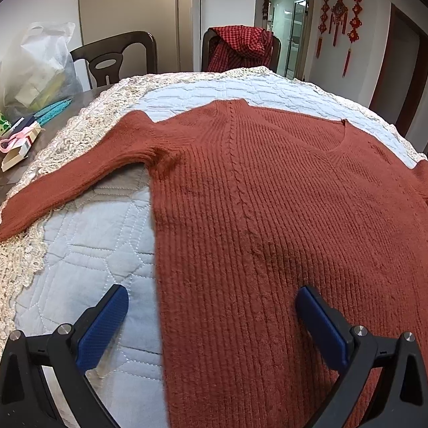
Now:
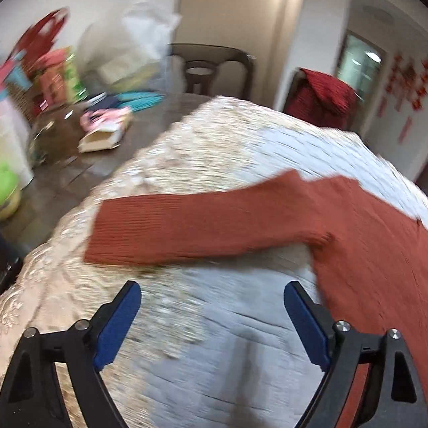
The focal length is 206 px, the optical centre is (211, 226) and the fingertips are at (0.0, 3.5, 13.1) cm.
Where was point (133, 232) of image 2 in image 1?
[20, 210]
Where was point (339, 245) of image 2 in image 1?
[174, 156]
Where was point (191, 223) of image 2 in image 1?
[52, 187]
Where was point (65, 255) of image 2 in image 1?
out of view
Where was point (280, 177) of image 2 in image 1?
[119, 122]
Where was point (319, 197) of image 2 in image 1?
[177, 124]
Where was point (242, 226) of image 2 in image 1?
[82, 174]
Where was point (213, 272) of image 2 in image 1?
[59, 217]
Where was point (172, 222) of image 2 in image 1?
[42, 192]
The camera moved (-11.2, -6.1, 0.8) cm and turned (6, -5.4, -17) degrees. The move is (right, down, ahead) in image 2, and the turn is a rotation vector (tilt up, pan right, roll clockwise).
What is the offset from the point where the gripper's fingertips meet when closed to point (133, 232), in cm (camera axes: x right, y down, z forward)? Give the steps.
In image 1: (20, 210)
Lens distortion: too large to triangulate
Depth by eye ≈ 16.1 cm
Right of the camera ≈ -6.4 cm
Down from the camera ≈ 0.5 cm
From the fingertips = (right, down, depth) - fingertips = (-6.4, 0.5, 16.1) - (0.0, 3.5, 13.1) = (-6.4, -3.0, 3.0) cm
Between the fingers? no
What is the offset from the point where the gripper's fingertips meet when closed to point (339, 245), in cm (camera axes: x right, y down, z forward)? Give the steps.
In image 1: (174, 156)
Lens distortion: too large to triangulate
Depth by eye ≈ 15.7 cm
Right of the camera ≈ 11.5 cm
Down from the camera ≈ 1.7 cm
From the fingertips = (right, down, depth) - fingertips = (11.5, 1.7, 15.7) - (0.0, 3.5, 13.1) = (11.5, -1.8, 2.6) cm
Between the fingers? no
